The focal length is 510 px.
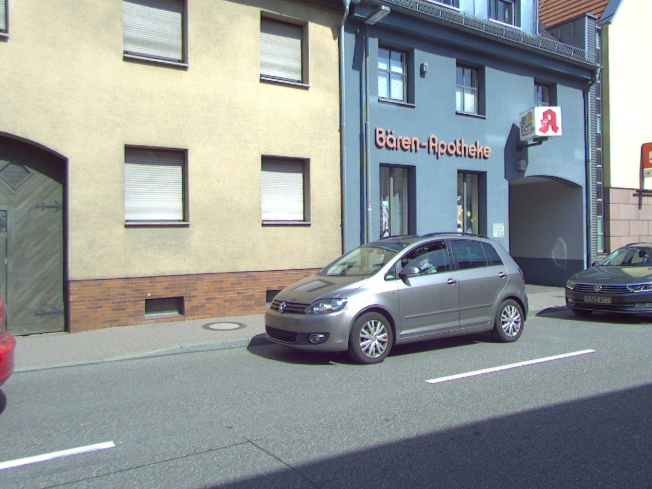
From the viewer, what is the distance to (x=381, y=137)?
11.1 m

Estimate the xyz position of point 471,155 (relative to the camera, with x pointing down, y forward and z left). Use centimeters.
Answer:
(-214, 1275, -362)

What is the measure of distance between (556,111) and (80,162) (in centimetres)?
1287

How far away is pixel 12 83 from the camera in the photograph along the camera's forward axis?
7.26 meters

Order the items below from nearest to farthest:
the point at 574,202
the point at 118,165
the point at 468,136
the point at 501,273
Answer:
the point at 501,273 → the point at 118,165 → the point at 468,136 → the point at 574,202

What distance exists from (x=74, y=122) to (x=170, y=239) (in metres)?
2.33

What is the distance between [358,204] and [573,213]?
8190mm

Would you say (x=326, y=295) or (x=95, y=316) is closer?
(x=326, y=295)

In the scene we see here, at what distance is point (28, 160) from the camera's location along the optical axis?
303 inches

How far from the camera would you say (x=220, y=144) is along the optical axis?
9.10 meters

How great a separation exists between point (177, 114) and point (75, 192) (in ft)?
6.92

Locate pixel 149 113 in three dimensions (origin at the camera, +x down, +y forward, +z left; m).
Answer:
(-2.11, 8.34, 2.97)

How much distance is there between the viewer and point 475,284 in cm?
730

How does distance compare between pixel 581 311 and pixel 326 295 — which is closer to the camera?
pixel 326 295

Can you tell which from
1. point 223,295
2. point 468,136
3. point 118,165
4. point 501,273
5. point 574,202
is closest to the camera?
point 501,273

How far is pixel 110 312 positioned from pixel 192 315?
138 cm

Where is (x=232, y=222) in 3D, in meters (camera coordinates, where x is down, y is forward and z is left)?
(-0.39, 9.27, 1.74)

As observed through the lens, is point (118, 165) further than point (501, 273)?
Yes

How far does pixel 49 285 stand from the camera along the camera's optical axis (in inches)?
310

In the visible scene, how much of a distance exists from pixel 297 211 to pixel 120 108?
3.84 m

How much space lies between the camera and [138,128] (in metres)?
8.24

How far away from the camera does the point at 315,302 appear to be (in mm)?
6179

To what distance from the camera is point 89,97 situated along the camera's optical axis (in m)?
7.88
